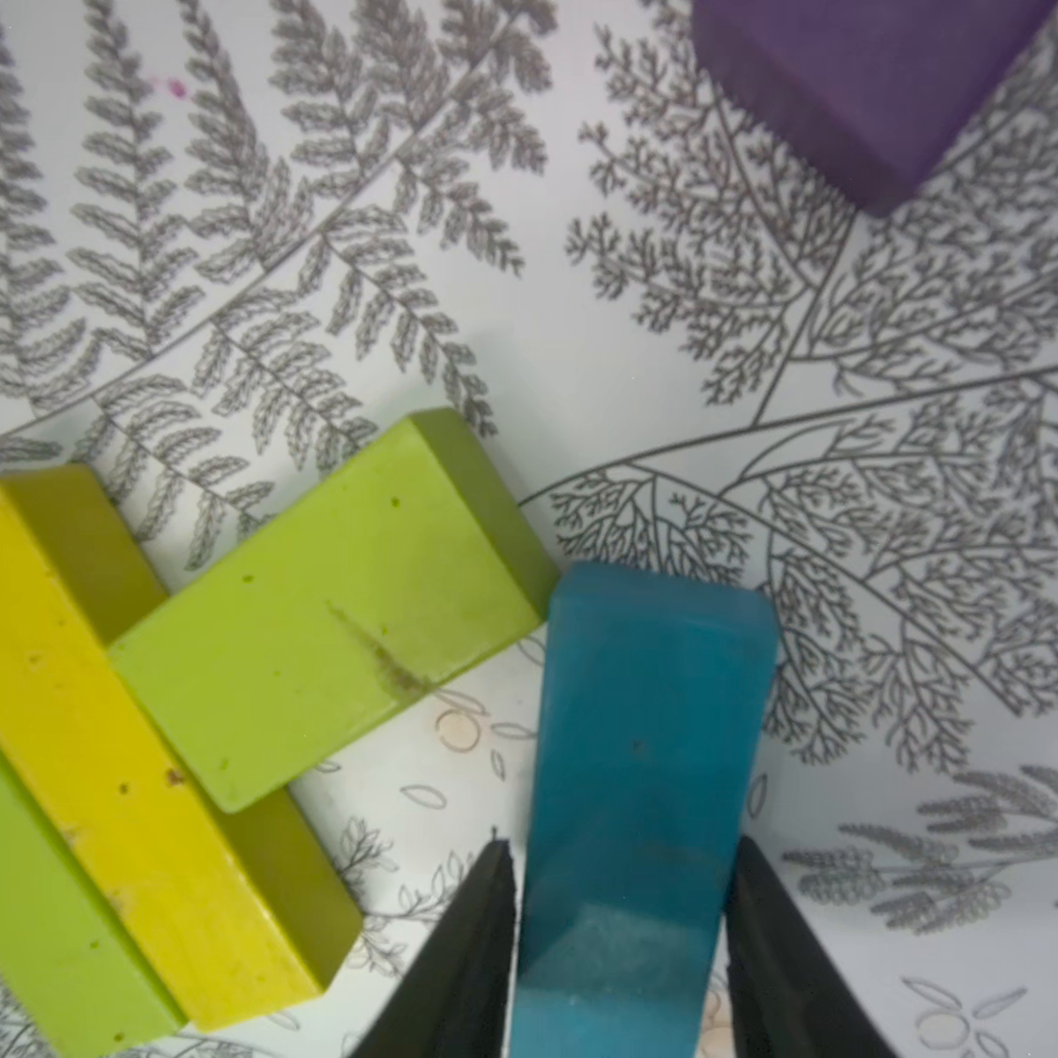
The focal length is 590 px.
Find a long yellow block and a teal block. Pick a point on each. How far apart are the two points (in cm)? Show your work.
Long yellow block: at (96, 733), depth ≈ 9.2 cm
Teal block: at (645, 733), depth ≈ 7.7 cm
Gap in the image plane ≈ 8.5 cm
Depth gap = 9.2 − 7.7 = 1.5 cm
Total distance = √(gap in the image plane² + depth gap²) = √(8.5² + 1.5²) = 8.6 cm
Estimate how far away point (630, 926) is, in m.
0.08
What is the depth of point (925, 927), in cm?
9.5
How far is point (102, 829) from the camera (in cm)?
9.7
